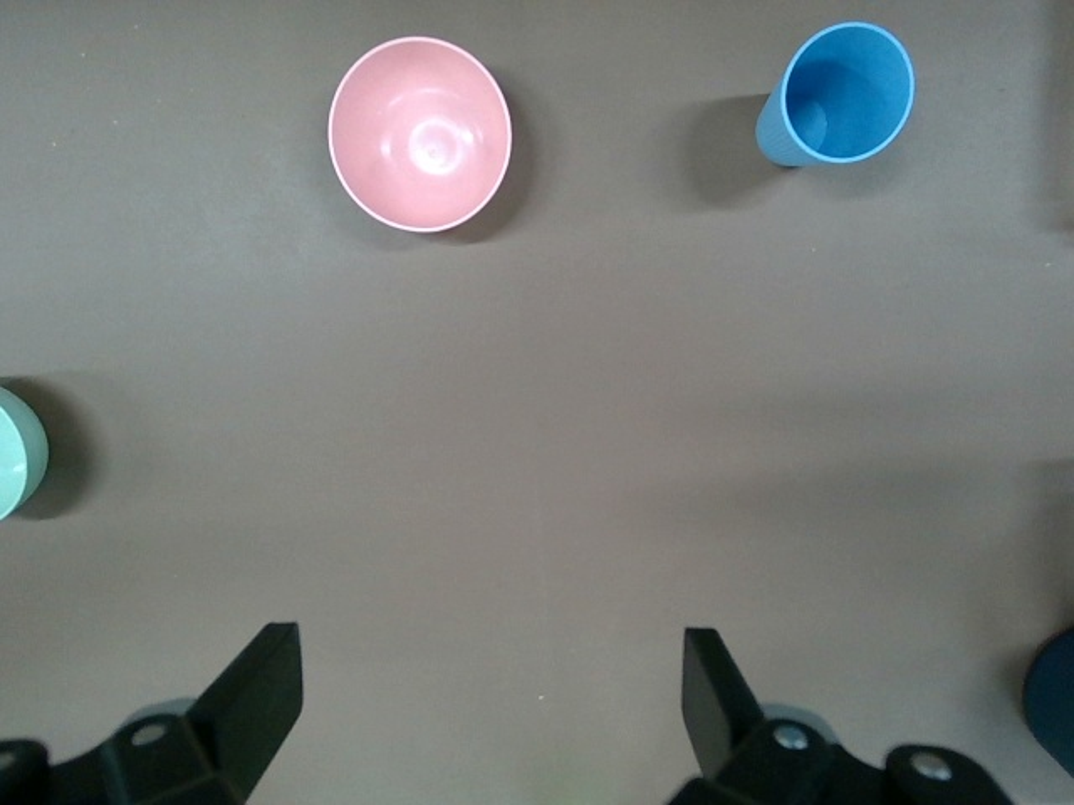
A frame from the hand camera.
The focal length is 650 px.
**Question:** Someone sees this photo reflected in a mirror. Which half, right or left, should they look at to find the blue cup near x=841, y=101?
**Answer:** left

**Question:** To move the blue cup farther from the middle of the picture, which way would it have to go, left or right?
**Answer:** right

